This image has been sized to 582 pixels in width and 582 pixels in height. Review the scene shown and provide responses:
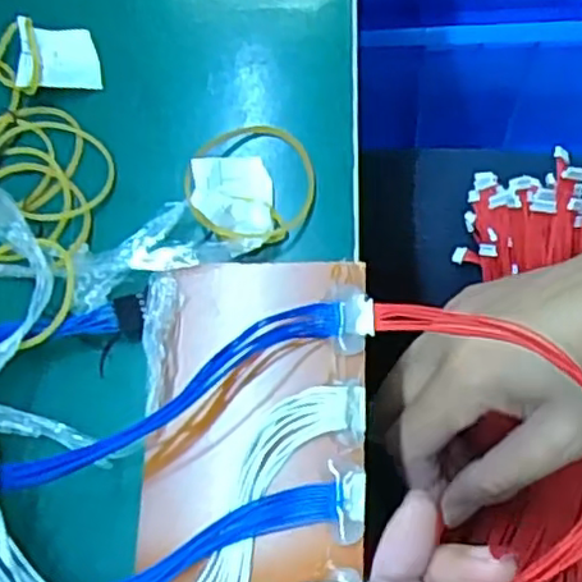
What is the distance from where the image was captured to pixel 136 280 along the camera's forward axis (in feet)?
0.927

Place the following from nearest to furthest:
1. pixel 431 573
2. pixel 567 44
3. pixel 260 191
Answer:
pixel 431 573 < pixel 260 191 < pixel 567 44

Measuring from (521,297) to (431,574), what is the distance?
120mm

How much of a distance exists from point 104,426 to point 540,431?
160 mm

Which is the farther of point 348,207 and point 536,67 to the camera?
point 536,67

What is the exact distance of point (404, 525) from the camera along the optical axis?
24.0 centimetres

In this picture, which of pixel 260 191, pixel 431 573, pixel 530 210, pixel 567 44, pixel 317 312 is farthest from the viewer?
pixel 567 44

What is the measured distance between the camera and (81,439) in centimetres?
27.1

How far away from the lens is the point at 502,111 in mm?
777

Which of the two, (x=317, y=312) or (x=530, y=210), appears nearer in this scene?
(x=317, y=312)

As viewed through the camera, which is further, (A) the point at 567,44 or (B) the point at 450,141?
(B) the point at 450,141

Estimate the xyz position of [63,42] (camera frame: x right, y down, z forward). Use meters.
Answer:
(-0.088, -0.097, 0.322)

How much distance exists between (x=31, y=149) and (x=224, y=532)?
0.166 metres

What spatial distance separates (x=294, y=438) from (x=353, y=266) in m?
0.063

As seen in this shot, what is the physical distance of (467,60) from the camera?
0.688 meters

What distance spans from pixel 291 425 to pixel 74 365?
0.274ft

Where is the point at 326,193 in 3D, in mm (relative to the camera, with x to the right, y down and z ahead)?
(14, -36, 295)

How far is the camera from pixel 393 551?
238 millimetres

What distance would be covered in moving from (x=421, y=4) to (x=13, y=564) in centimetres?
64.3

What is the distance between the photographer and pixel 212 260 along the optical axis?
0.282 m

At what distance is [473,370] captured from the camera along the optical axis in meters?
0.290

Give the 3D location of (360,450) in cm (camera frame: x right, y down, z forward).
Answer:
(2.3, 5.2, 25.4)

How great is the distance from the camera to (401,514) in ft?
0.791
